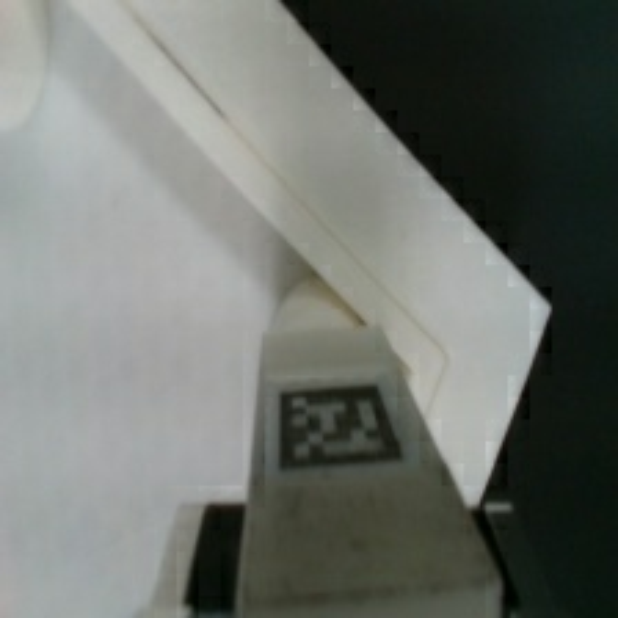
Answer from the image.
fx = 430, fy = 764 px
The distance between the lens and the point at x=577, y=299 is 143 millimetres.
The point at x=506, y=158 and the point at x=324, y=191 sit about 64 millimetres from each other.
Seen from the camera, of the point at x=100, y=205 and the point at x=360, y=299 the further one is the point at x=100, y=205.
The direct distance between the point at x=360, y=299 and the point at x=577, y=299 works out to 79 millimetres.
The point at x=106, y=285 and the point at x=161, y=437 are 33 millimetres apart.
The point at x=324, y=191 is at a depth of 112 millimetres.
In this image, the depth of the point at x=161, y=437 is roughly 146 millimetres.
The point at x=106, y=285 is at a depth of 140 millimetres.
